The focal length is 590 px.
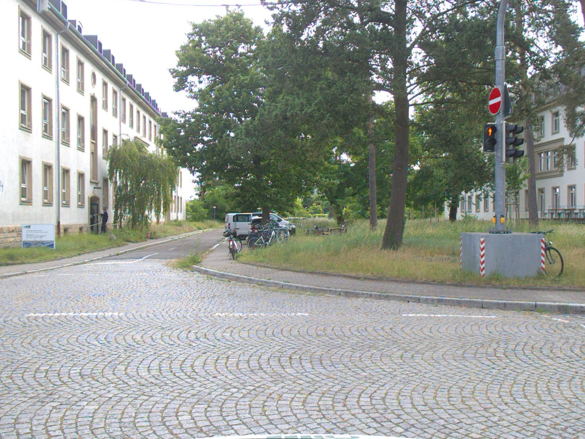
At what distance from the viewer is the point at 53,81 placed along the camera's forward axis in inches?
1290

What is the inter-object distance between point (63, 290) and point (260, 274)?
4983 millimetres

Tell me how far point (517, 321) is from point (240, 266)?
10.2m

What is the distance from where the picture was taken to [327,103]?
17.2m

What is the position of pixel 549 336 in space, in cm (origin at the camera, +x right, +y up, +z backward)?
(316, -138, -734)

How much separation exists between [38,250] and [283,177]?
14518mm

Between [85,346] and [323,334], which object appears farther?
[323,334]

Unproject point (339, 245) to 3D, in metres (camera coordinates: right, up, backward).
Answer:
(1.64, -0.87, -20.79)

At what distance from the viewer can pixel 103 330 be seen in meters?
7.86

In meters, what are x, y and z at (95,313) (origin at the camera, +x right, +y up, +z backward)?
(-3.10, -1.42, -9.26)

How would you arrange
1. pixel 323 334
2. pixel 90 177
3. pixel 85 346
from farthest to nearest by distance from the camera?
pixel 90 177 → pixel 323 334 → pixel 85 346

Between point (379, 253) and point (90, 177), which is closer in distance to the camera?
point (379, 253)

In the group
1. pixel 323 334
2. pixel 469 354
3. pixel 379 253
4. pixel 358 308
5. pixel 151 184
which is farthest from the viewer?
pixel 151 184

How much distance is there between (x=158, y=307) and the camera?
9.91 m

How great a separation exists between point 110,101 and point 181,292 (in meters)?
36.5

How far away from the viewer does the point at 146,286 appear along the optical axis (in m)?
13.3

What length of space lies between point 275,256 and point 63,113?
2256cm

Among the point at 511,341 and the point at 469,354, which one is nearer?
the point at 469,354

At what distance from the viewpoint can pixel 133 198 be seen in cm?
4377

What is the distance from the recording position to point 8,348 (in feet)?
22.1

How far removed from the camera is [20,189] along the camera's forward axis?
28.1 m

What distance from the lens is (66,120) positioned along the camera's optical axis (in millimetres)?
35304

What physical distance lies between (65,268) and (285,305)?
442 inches
